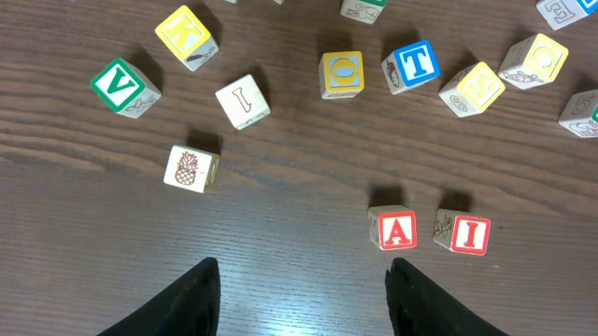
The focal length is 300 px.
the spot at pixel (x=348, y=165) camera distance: 26.2 cm
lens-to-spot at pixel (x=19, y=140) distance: 24.5 cm
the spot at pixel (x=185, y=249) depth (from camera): 25.7 cm
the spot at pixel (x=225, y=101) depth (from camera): 22.4 cm
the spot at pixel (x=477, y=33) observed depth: 26.5 cm
